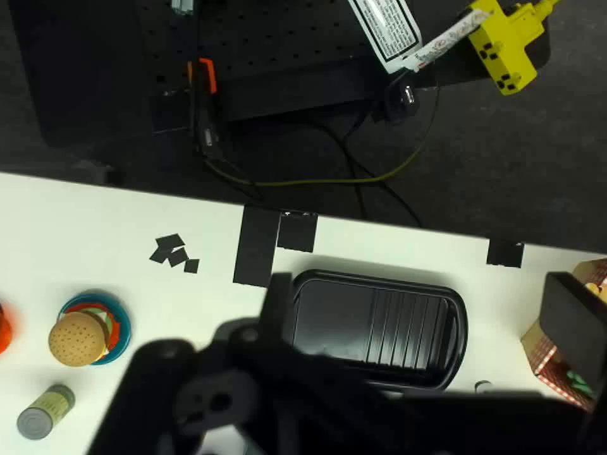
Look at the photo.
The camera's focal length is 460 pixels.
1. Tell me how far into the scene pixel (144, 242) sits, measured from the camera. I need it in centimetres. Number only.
63.5
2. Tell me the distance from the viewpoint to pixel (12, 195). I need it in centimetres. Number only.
62.4
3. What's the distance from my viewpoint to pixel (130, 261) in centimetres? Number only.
63.7
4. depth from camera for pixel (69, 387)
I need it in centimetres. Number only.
65.9
